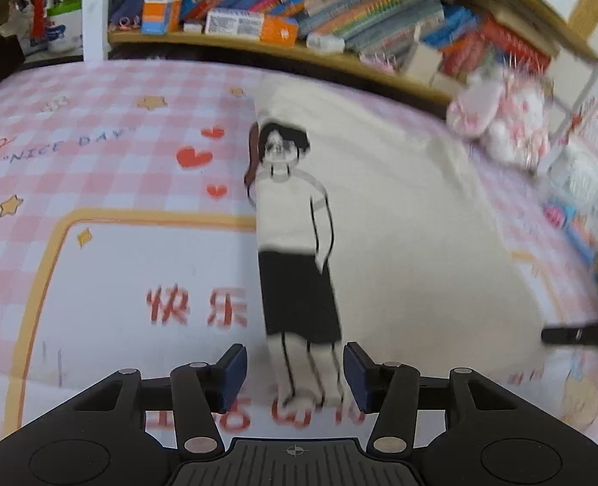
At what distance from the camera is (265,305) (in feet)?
0.603

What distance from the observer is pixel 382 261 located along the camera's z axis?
9.08 inches

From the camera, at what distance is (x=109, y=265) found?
7.39 inches

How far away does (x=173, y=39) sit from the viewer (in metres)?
0.410

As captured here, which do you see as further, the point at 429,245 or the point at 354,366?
the point at 429,245

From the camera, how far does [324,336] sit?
180 millimetres

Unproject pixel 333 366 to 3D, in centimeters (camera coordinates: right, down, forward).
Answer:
(2.0, 6.9, 17.1)

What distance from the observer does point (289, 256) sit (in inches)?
8.27

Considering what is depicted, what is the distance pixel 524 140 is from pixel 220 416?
0.598 meters

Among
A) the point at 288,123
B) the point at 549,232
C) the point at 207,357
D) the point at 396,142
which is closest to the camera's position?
the point at 207,357

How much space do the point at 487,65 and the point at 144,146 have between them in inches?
23.90

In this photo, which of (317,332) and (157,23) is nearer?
(317,332)

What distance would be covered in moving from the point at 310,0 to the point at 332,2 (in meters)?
0.040

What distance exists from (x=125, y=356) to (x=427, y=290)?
209 millimetres

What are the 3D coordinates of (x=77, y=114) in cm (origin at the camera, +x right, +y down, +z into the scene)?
(-25.3, -15.5, 28.7)

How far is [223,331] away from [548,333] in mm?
273

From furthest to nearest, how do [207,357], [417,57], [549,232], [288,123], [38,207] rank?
[417,57] → [549,232] → [288,123] → [38,207] → [207,357]

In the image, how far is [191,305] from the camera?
0.187 m

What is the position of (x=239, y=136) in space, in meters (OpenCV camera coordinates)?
(-0.060, -0.108, 0.312)

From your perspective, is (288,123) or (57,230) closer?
(57,230)

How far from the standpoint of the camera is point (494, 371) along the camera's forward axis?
20.4 cm

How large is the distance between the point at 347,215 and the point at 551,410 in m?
0.263

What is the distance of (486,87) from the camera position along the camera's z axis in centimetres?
43.7
